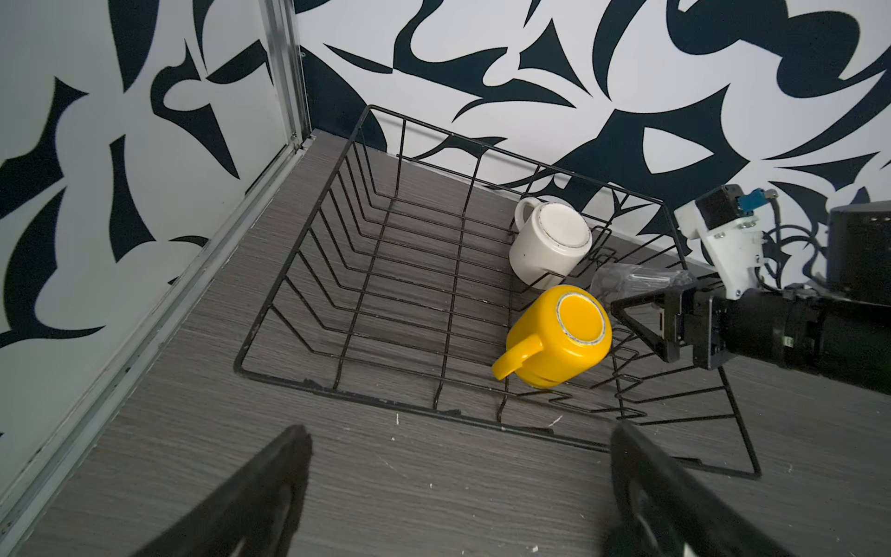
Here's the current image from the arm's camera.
Input: The yellow mug seen at <561, 335> or the white mug seen at <552, 244> — which is the hand nearer to?
Output: the yellow mug
